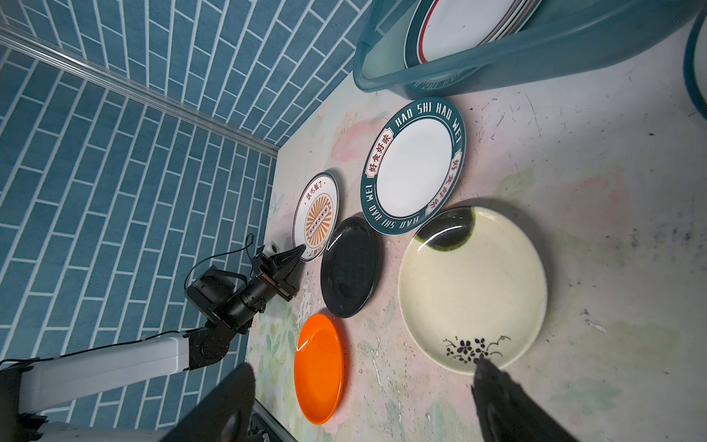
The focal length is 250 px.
[request] Looking at this frame, how far are the fingertips from the cream plate located at (472, 286)?
[reply] 7.7 in.
